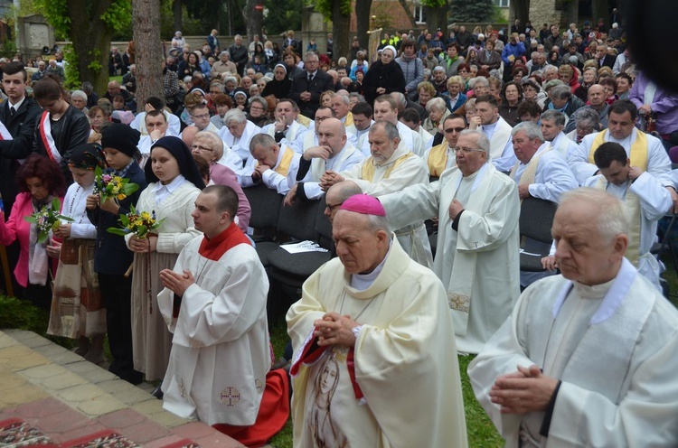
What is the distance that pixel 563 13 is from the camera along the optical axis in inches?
1581

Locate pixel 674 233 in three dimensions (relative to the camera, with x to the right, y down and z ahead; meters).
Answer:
(3.62, 0.10, 8.16)

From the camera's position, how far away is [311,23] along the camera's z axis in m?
43.8

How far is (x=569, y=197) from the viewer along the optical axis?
293cm

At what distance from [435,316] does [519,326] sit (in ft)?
1.81

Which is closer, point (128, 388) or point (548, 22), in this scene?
point (128, 388)

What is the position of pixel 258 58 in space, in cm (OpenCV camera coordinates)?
(-274, -567, 2591)

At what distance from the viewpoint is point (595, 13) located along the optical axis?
1367 inches

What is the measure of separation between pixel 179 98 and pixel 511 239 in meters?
10.9

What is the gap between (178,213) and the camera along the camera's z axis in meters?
5.64

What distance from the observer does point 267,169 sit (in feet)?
26.9

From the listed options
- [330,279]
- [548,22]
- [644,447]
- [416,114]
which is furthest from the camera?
[548,22]

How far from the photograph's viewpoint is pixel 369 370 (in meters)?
3.57

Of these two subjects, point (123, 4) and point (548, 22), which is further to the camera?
point (548, 22)

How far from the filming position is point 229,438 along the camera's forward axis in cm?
432

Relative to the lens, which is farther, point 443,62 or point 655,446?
point 443,62

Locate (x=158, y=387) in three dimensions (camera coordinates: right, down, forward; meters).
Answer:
(-1.40, 1.27, 5.88)

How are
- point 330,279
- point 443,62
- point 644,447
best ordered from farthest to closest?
point 443,62, point 330,279, point 644,447

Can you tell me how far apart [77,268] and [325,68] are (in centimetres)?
1571

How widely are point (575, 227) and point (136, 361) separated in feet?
13.7

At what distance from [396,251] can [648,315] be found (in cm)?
134

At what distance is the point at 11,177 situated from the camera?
8289 mm

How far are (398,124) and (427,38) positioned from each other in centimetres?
1919
